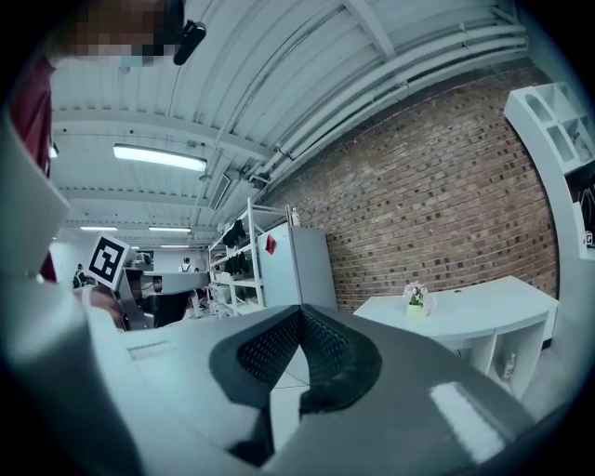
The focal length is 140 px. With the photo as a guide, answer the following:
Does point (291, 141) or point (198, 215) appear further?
point (198, 215)

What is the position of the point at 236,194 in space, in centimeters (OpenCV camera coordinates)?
(-116.6, -75.5, 242.4)

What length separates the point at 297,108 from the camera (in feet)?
4.285

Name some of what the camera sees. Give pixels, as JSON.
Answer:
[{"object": "desk", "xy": [465, 306]}]

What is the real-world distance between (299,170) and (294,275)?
1.501 m

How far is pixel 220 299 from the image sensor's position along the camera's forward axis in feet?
7.663

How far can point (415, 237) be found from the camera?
3.007 ft

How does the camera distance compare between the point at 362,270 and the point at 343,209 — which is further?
the point at 343,209

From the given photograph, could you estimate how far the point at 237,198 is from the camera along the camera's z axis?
256.6 cm

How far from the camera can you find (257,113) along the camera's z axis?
1.302 meters

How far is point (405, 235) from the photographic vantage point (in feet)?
3.182

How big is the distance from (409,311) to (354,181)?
1192 mm

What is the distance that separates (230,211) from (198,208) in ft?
3.580

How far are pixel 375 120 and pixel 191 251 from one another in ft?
24.326

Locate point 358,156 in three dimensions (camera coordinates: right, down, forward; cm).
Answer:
(60.2, -80.5, 126.2)

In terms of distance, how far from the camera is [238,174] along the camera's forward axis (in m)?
2.120

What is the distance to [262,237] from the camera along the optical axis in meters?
1.366

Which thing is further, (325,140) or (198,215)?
(198,215)
